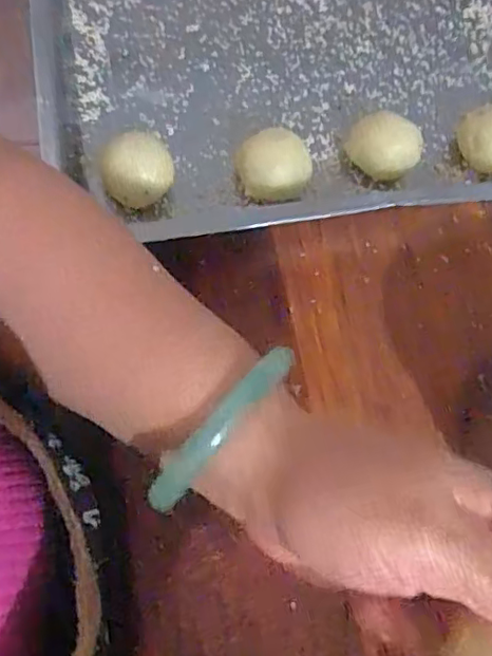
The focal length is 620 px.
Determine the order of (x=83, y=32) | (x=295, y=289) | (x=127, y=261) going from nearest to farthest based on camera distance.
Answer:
(x=127, y=261)
(x=295, y=289)
(x=83, y=32)

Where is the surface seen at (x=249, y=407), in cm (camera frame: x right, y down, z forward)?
(0.1, 2.6, 21.6)

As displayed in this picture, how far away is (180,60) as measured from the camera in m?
0.45

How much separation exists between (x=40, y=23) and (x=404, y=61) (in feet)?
0.93

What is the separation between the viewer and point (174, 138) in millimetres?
431

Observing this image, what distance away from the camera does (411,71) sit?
1.530 ft

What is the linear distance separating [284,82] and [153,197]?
0.496ft

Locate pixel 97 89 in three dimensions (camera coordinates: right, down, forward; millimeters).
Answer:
(-110, -177, 436)

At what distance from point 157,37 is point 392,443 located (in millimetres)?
380

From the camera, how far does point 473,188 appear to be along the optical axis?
1.289ft

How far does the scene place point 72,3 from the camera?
0.45 metres

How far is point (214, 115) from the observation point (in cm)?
44.0

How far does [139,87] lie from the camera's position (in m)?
0.44

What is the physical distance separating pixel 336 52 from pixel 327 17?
38 millimetres

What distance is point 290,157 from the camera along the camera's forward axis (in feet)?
1.31

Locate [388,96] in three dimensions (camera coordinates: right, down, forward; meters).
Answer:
(0.110, -0.181, 0.462)

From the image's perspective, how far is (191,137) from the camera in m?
0.43

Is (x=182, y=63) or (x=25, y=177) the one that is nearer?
(x=25, y=177)

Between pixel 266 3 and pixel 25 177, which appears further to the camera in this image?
pixel 266 3

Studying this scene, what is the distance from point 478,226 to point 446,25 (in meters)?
0.18

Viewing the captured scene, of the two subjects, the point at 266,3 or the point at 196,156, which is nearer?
the point at 196,156

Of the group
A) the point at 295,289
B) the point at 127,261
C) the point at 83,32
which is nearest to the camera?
the point at 127,261

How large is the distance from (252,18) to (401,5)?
0.412ft
